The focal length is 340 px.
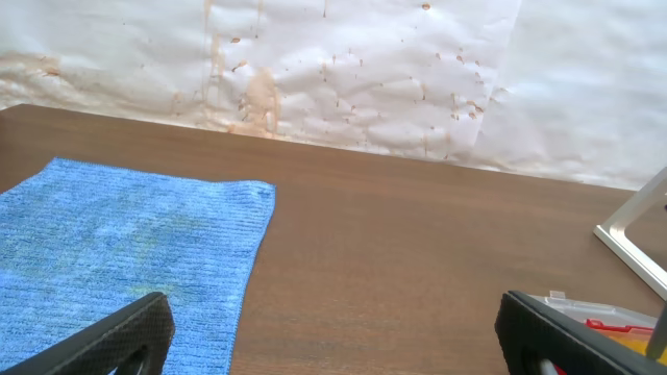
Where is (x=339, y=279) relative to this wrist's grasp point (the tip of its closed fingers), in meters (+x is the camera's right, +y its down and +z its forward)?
(0.013, 0.055, 0.242)

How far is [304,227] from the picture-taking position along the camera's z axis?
1.320 ft

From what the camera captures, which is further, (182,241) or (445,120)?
(445,120)

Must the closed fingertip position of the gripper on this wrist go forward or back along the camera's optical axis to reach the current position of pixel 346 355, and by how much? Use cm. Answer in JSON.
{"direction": "forward", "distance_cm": 17.3}

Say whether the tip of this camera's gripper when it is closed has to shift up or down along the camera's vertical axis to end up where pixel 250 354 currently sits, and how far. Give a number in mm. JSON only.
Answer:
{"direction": "down", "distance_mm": 91}

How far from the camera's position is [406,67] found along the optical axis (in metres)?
0.554

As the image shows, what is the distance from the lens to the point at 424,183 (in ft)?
1.778

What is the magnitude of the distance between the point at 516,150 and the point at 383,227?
35.6 centimetres

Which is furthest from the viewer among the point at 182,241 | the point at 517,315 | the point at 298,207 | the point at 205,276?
the point at 298,207

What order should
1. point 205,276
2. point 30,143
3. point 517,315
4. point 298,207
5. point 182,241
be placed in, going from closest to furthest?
point 517,315
point 205,276
point 182,241
point 298,207
point 30,143

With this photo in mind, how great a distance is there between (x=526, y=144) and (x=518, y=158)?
30 mm

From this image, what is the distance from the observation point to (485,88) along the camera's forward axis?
0.566m

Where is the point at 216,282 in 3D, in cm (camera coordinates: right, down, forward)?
(-10.0, 8.6, 30.7)

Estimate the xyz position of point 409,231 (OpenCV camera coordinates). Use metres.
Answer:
(0.104, 0.054, 0.425)

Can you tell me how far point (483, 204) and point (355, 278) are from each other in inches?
10.85

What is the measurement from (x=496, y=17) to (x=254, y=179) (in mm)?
446

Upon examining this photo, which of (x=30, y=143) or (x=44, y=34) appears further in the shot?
(x=44, y=34)

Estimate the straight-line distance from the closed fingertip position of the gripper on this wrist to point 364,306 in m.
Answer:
0.233

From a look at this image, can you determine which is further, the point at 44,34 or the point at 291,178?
the point at 44,34

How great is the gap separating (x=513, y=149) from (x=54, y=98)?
82.7cm

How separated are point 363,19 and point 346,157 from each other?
0.221 metres

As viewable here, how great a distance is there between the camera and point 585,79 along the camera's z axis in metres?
0.559

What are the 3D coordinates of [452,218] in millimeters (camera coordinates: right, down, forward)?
(175, 41, 467)

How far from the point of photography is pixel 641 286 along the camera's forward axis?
0.395 meters

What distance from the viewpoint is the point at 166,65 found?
561mm

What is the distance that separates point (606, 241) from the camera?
1.514 feet

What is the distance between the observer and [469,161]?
0.627 metres
